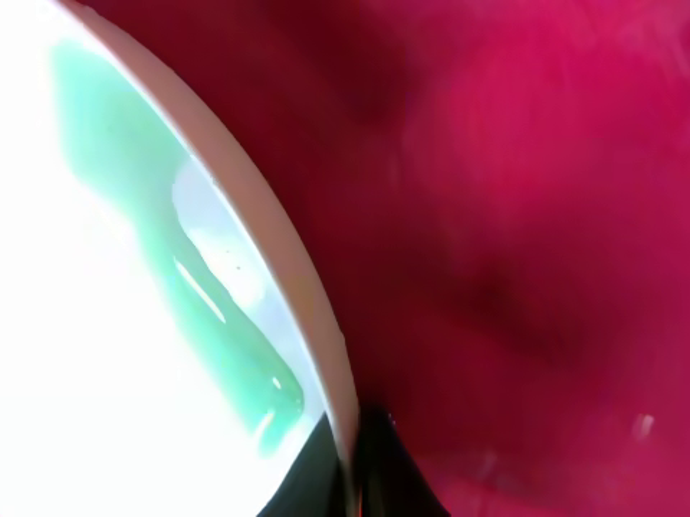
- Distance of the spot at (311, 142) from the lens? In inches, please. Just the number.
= 3.2
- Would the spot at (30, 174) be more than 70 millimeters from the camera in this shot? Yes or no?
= Yes.
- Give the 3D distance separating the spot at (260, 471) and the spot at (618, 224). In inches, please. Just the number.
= 3.7
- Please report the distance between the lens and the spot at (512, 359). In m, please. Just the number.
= 0.077
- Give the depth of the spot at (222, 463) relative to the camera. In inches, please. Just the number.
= 4.6
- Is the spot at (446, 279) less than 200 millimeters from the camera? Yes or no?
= Yes.
